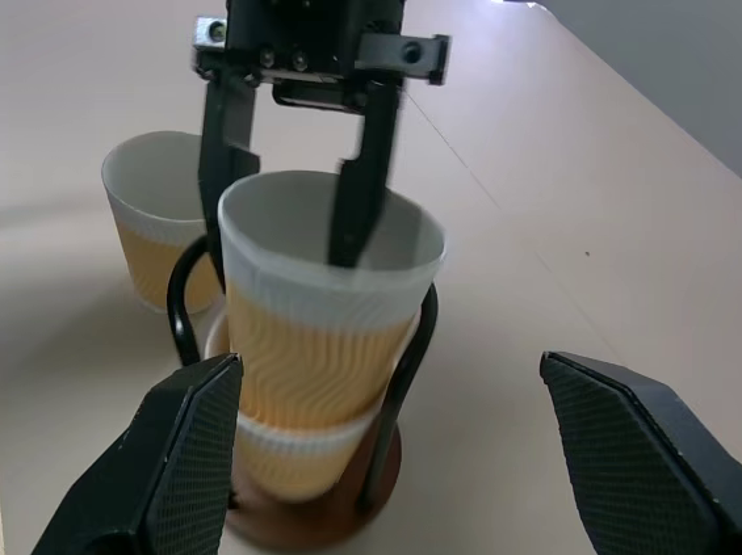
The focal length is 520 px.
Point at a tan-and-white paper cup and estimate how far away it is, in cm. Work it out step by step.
Pixel: (319, 331)
Edges: (227, 306), (427, 289)
Size in the image = √((427 − 227)² + (306 − 289)²) = 201 px
Actual size ≈ 6.4 cm
Depth = focal length × actual size ÷ size in the image = 520 × 6.4 ÷ 201 = 16.6 cm
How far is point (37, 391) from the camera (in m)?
0.27
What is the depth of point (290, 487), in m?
0.23
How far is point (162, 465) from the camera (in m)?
0.07
